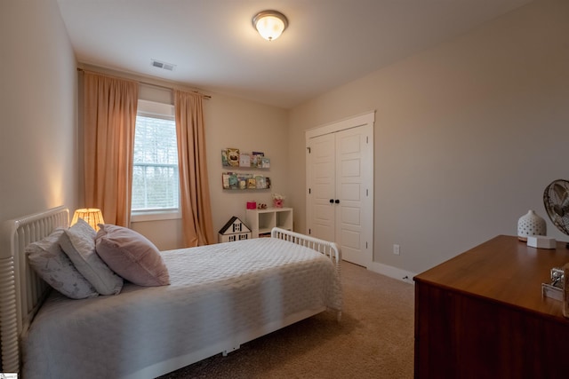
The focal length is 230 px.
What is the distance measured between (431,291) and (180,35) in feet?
9.84

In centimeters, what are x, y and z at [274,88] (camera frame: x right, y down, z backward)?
(-16, -162, -374)

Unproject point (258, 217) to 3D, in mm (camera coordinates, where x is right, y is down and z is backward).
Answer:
(-448, 486, -3996)

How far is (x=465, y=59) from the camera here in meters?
2.40

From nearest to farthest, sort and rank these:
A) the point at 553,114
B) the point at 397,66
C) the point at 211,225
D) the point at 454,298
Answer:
the point at 454,298 < the point at 553,114 < the point at 397,66 < the point at 211,225

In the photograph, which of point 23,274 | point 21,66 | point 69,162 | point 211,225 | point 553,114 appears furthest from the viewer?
point 211,225

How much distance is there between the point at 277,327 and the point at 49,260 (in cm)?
142

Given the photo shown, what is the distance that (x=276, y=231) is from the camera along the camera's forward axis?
9.53ft

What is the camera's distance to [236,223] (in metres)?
3.86

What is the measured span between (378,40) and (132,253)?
297 cm

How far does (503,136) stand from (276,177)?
10.7 ft

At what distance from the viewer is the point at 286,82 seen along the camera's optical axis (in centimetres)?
355

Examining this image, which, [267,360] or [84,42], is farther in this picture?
[84,42]

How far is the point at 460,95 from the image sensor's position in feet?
8.04

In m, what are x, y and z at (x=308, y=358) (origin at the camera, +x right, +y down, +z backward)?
(0.16, 1.18, -1.63)

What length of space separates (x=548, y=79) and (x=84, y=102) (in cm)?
475

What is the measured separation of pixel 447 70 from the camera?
8.32 feet

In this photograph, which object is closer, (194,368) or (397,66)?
(194,368)

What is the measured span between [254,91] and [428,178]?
9.45ft

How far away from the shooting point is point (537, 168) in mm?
2014

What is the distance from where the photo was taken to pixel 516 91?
83.0 inches

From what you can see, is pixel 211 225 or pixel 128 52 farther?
pixel 211 225

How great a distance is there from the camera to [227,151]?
13.0 ft
